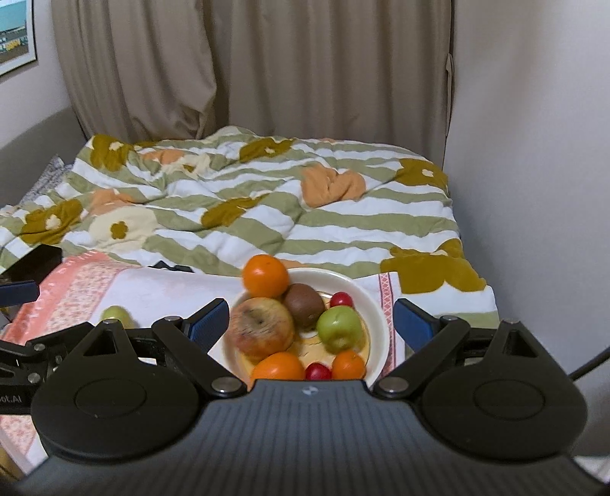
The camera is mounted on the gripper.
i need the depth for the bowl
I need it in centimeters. Maybe 38.7 cm.
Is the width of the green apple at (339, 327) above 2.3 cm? Yes
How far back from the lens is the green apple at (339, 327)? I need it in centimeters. Looks like 30.4 cm.
